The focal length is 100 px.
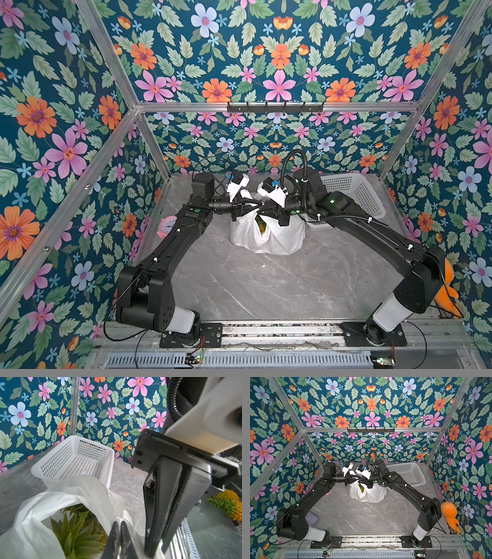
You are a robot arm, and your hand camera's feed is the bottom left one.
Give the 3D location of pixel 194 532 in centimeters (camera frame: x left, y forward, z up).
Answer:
(-36.2, 49.7, -30.0)

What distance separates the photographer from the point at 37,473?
0.341 m

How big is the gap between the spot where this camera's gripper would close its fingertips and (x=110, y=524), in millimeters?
25

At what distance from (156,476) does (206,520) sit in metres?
0.734

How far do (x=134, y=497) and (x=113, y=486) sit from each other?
0.422 feet

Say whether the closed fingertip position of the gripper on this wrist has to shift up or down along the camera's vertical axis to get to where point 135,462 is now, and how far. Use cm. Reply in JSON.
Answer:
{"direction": "up", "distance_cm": 5.7}

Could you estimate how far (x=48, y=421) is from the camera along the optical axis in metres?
0.547

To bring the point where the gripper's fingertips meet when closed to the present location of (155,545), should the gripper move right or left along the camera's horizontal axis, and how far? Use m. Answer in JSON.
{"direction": "right", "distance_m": 0.026}

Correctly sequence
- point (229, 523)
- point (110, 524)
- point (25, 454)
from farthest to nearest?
point (229, 523), point (25, 454), point (110, 524)

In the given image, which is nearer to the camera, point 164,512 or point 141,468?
point 164,512

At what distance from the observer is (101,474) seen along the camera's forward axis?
573 mm

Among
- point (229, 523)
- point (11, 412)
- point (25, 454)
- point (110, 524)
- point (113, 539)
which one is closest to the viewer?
point (113, 539)

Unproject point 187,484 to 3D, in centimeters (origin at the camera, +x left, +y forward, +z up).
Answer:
(-5.7, 8.6, -1.3)

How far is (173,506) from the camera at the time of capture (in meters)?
0.084

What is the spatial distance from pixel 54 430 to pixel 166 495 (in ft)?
2.371

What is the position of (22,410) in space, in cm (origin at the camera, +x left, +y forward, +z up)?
(39.7, 41.0, 21.6)

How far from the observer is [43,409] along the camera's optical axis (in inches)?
19.49

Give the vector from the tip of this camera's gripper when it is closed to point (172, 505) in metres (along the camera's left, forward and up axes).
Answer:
(-0.043, -0.010, 0.021)

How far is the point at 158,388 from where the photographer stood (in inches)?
22.79

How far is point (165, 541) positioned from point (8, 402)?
57.9cm

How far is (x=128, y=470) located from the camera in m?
0.739

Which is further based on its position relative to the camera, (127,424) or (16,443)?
(127,424)

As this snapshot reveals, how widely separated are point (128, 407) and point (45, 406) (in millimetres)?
454

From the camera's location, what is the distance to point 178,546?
41.9cm

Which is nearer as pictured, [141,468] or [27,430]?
[141,468]

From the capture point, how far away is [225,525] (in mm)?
613

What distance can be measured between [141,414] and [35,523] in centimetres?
70.5
